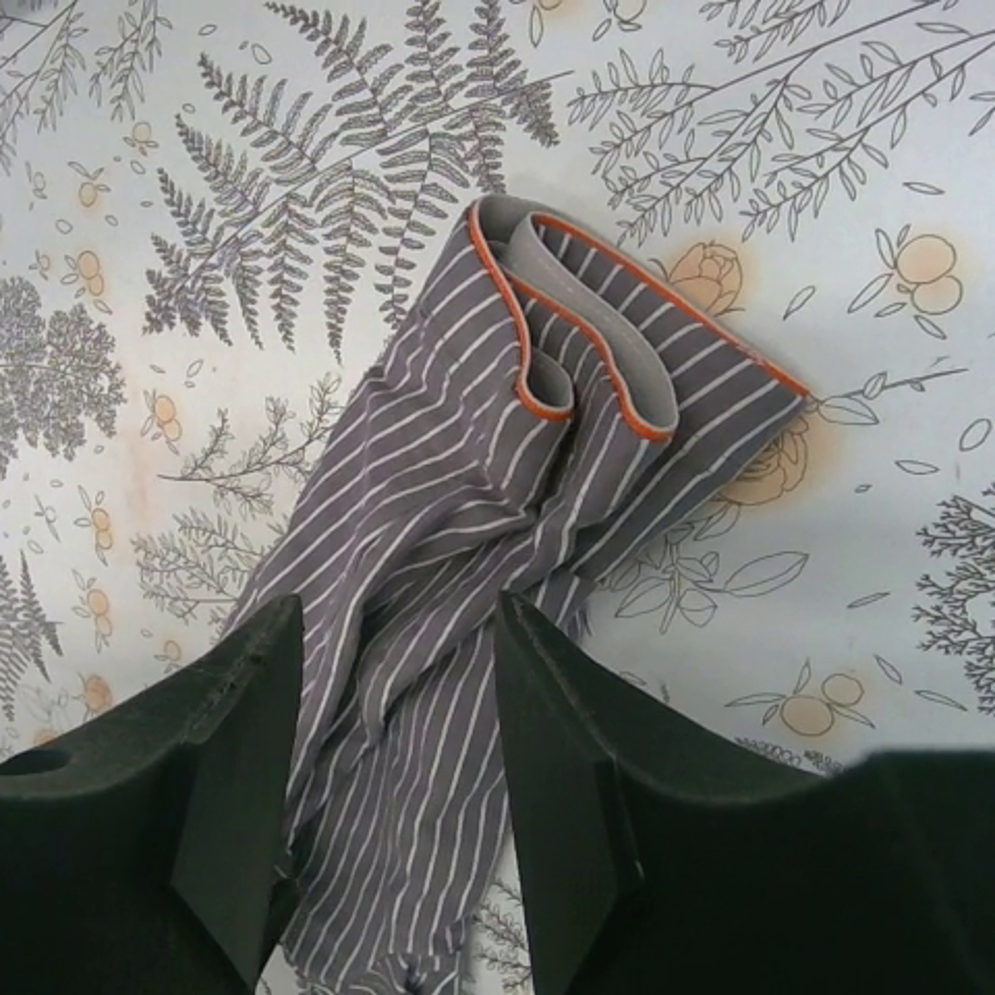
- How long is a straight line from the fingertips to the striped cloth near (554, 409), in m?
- About 0.053 m.
